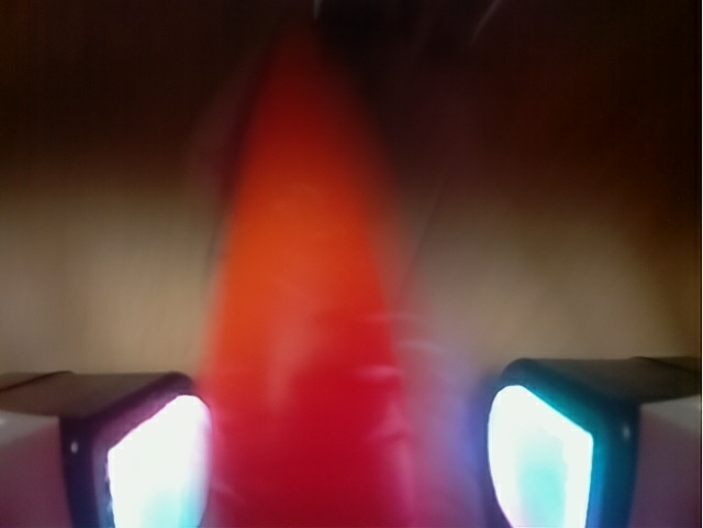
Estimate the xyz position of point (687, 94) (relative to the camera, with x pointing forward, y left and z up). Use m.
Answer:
(0.078, -0.089, 0.044)

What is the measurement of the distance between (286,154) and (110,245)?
4.5 centimetres

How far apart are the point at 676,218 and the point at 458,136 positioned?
0.06 metres

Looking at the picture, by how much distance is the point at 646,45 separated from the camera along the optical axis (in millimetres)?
79

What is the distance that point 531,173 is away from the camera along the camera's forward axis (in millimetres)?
85

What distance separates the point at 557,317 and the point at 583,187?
32mm

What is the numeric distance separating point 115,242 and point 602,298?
11.5 centimetres

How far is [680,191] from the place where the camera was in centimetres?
8.2

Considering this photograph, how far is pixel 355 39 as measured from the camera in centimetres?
8.3

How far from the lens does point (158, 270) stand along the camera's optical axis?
79mm

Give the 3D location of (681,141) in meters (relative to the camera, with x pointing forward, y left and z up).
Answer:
(0.080, -0.087, 0.032)

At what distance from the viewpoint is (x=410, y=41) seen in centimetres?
8.2

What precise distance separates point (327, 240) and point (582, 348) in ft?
0.22

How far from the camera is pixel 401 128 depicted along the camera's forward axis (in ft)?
0.28

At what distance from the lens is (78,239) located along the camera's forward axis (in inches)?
2.99

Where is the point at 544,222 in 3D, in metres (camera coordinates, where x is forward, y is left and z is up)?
(0.085, -0.051, 0.011)

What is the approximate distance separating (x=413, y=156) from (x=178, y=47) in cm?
6.0

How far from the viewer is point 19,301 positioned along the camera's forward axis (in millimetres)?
72
